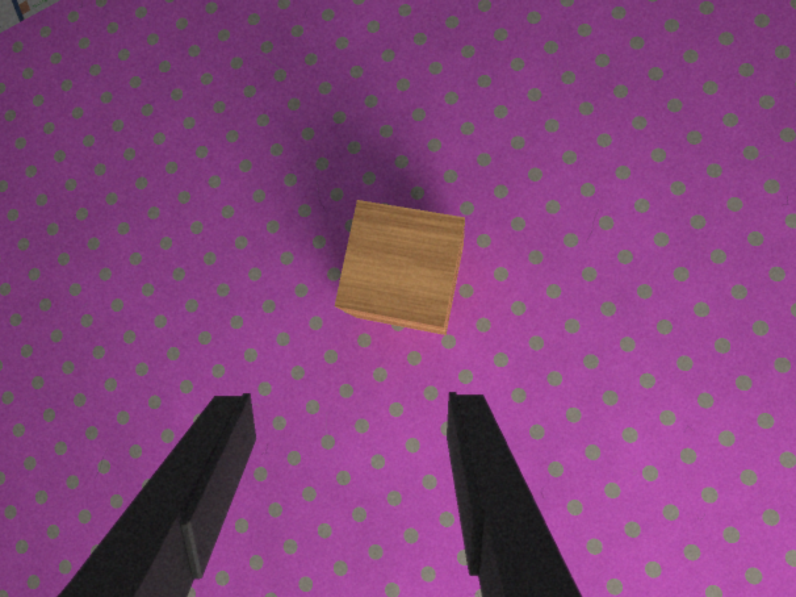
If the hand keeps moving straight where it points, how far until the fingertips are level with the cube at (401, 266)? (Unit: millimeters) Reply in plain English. Measured along the approach axis, the fingertips are short of the cube at (401, 266) by 112 mm.
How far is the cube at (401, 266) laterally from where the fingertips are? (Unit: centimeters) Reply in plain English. Centering the tool tip on the cube at (401, 266) calls for a sideways translation of 1.4 cm to the right.
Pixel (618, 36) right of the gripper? Yes.
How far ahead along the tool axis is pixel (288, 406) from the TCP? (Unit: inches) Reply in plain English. Along the gripper's pointing direction, pixel (288, 406) lies ahead of the fingertips by 5.1 in.
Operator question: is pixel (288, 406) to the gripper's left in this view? Yes.
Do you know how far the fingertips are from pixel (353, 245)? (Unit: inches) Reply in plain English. Pixel (353, 245) lies roughly 4.7 in from the fingertips.
